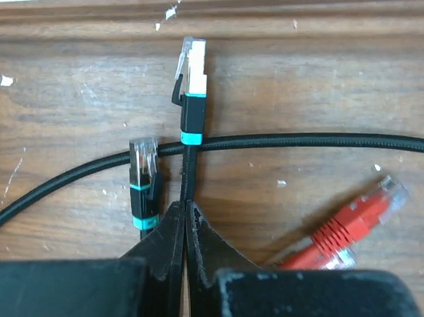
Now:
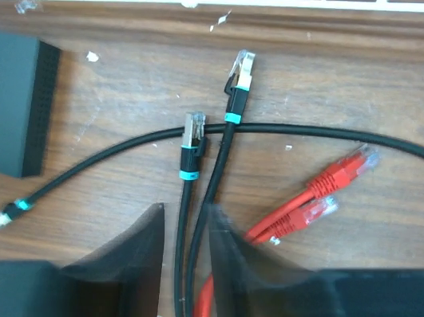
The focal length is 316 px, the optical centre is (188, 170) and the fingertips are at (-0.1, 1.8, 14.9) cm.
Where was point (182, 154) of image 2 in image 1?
[132, 196]
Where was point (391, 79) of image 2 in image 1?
[421, 78]
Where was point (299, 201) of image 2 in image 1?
[304, 261]
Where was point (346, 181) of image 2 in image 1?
[365, 230]
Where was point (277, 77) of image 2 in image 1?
[257, 89]
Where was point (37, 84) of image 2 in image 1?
out of view
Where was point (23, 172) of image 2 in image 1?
out of view
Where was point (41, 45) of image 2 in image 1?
out of view
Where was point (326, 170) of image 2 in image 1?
[336, 216]
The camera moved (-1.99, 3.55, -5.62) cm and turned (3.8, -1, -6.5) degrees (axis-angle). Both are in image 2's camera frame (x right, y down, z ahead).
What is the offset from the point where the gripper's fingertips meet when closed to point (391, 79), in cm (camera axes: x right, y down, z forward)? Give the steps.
Match in image 1: (421, 78)
Lens distortion: small
With the camera's turn undone = (421, 78) rotated by (-3.8, 1, 6.5) degrees = (434, 126)
Parallax in y = 126 - 79 = 47 px
Pixels from centre = 126 - 170 = -44 px
Depth = (focal length * move down - pixels from centre * move ahead) / parallax = (316 * 3.55 - (-44) * (-5.62)) / 47 = (1121.8 - 247.28) / 47 = 874.52 / 47 = 18.6 cm
Right of the camera ≈ 12.2 cm
Down from the camera ≈ -5.5 cm
From the fingertips = (right, down, depth) - fingertips = (12.2, -5.5, 18.6) - (-0.1, 1.8, 14.9) = (12.3, -7.3, 3.7) cm
Is that point where the fingertips would close? no
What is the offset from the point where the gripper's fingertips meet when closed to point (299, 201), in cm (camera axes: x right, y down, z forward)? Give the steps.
Match in image 1: (304, 261)
Lens distortion: small
With the camera's turn undone = (304, 261) rotated by (-3.8, 1, 6.5) degrees = (300, 298)
Parallax in y = 298 - 201 = 97 px
Pixels from centre = 298 - 170 = 128 px
Depth = (focal length * move down - pixels from centre * move ahead) / parallax = (316 * 3.55 - 128 * (-5.62)) / 97 = (1121.8 - (-719.36)) / 97 = 1841.16 / 97 = 19.0 cm
Right of the camera = (x - centre x) * depth / focal length = (299 - 188) * 19.0 / 316 = 6.7 cm
Down from the camera = (y - centre y) * depth / focal length = (201 - 170) * 19.0 / 316 = 1.9 cm
From the fingertips = (right, down, depth) - fingertips = (6.7, 1.9, 19.0) - (-0.1, 1.8, 14.9) = (6.8, 0.1, 4.1) cm
Is that point where the fingertips would close? no
